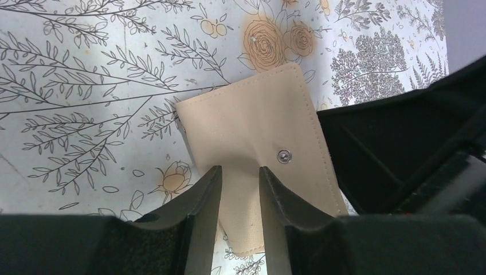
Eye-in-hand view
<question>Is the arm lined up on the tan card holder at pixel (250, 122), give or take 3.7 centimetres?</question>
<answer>Yep</answer>
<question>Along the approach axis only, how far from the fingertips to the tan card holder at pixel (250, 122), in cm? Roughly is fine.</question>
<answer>2</answer>
